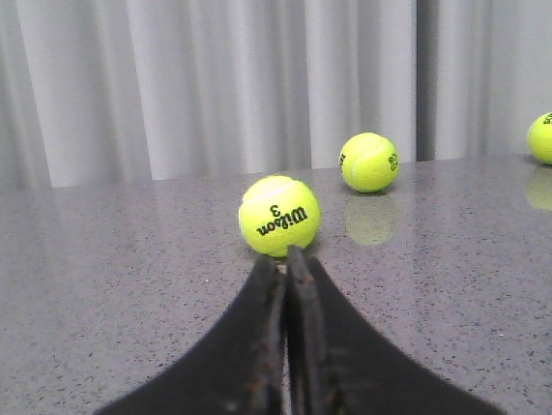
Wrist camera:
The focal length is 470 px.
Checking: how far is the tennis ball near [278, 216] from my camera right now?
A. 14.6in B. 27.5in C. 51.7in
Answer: A. 14.6in
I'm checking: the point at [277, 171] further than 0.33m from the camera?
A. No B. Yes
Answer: B. Yes
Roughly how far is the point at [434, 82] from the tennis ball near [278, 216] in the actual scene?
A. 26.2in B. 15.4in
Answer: B. 15.4in
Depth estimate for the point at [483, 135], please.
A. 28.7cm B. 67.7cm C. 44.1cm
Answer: B. 67.7cm
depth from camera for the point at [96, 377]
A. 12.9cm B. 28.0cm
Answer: B. 28.0cm
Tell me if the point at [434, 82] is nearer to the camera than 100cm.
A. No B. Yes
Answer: B. Yes
